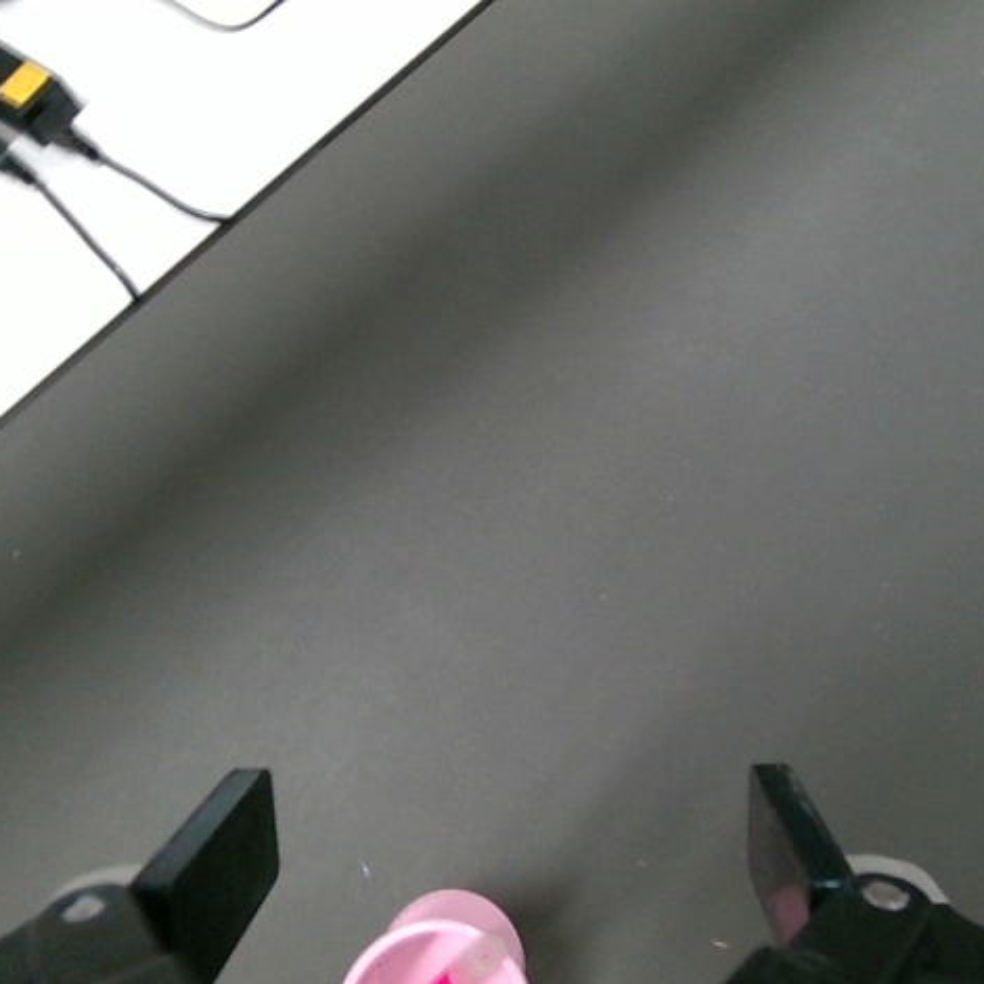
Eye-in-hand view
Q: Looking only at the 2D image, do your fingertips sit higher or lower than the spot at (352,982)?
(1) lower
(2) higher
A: 2
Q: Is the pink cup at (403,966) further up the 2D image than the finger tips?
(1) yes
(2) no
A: 2
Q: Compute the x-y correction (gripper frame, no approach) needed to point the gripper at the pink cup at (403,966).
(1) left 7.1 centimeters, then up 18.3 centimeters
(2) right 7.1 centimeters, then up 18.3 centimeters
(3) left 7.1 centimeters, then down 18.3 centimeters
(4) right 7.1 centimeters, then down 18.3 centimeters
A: 3
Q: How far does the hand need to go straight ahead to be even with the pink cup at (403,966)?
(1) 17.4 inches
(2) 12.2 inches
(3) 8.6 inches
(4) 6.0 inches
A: 3
